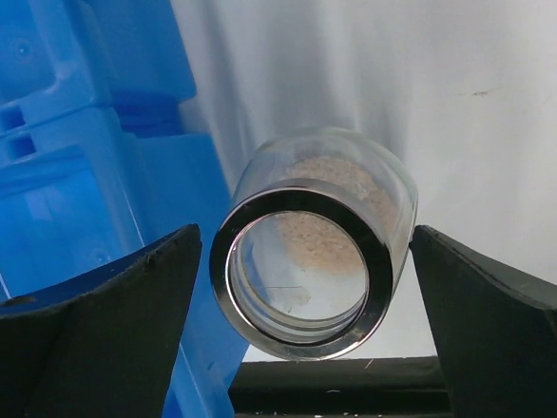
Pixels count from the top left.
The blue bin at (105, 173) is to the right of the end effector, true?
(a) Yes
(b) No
b
